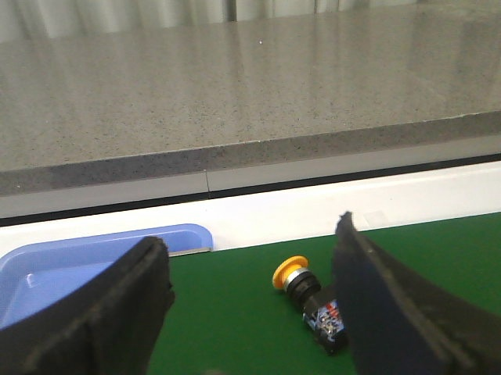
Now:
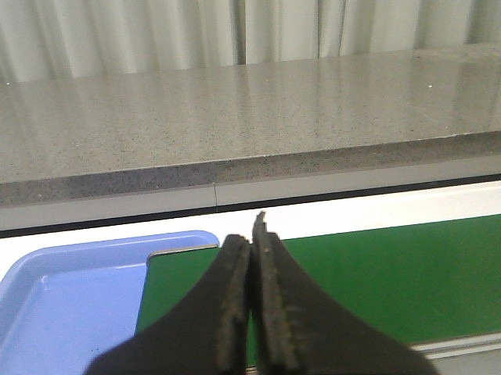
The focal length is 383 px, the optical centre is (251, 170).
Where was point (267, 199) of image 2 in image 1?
[260, 184]
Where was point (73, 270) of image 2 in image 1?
[59, 269]
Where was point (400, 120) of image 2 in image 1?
[404, 96]
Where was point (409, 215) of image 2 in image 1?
[410, 201]
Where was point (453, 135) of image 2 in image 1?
[461, 115]
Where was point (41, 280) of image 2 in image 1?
[26, 279]
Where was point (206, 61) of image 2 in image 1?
[193, 18]
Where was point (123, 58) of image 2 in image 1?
[102, 16]
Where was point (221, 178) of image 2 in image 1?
[212, 164]
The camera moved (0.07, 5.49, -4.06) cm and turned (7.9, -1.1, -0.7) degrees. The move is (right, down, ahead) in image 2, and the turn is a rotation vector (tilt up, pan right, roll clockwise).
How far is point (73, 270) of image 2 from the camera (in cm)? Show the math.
Same point in image 1: (59, 269)
Lens distortion: small
With the camera's turn undone = (59, 269) rotated by (-7.9, 1.1, 0.7) degrees = (58, 324)
Disparity in y = 324 - 270 = 54 px
Pixels from centre = 324 - 170 = 154 px
Depth = (focal length × move down - pixels from centre × move ahead) / disparity = (383 × 5.49 - 154 × (-4.06)) / 54 = (2102.67 - (-625.24)) / 54 = 2727.91 / 54 = 50.5 cm
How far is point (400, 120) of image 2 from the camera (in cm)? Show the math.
Same point in image 1: (404, 96)
Lens distortion: small
With the camera's turn undone = (404, 96) rotated by (-7.9, 1.1, 0.7) degrees = (411, 151)
Disparity in y = 151 - 120 = 31 px
Pixels from centre = 151 - 170 = -19 px
Depth = (focal length × move down - pixels from centre × move ahead) / disparity = (383 × 5.49 - (-19) × (-4.06)) / 31 = (2102.67 - 77.14) / 31 = 2025.53 / 31 = 65.3 cm
